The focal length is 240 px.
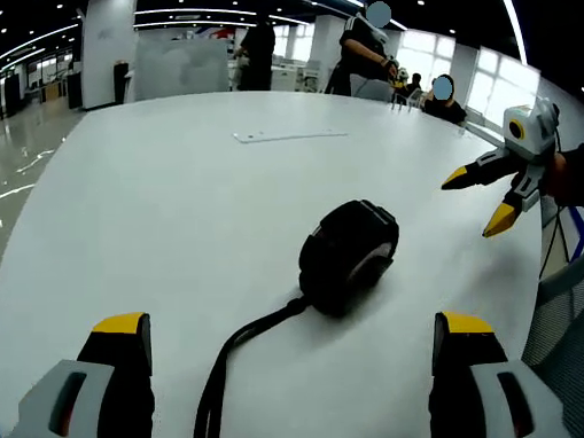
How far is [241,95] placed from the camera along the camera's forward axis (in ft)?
2.911

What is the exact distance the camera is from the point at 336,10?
12.321 feet

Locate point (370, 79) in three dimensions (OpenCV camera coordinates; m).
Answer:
(0.491, -0.882, 1.303)

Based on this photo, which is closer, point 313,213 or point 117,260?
point 117,260

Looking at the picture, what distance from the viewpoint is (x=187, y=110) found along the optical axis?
0.644 meters

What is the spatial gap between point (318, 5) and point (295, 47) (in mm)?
1421

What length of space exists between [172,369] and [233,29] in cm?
673.5

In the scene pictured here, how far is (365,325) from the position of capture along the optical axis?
19.1 centimetres

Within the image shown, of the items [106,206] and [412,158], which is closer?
[106,206]

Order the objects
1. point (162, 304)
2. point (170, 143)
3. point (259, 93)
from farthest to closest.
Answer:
1. point (259, 93)
2. point (170, 143)
3. point (162, 304)

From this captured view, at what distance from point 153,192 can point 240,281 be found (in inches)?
7.61

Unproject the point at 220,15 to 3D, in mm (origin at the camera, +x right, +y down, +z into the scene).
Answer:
(-1827, -4938, 4207)

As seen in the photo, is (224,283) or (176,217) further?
(176,217)

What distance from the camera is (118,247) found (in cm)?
21.4

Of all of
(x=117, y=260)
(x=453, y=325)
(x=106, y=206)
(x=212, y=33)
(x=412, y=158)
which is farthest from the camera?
(x=212, y=33)

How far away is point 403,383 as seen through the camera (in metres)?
0.146

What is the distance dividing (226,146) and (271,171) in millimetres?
130

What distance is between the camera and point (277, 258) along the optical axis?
0.794ft

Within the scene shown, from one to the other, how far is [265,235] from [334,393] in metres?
0.176

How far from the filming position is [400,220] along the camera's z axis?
1.068 ft

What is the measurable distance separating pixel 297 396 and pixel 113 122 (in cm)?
77.5

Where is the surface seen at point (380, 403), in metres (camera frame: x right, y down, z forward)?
(0.063, 0.139, 0.134)

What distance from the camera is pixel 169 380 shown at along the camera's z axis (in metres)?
0.130
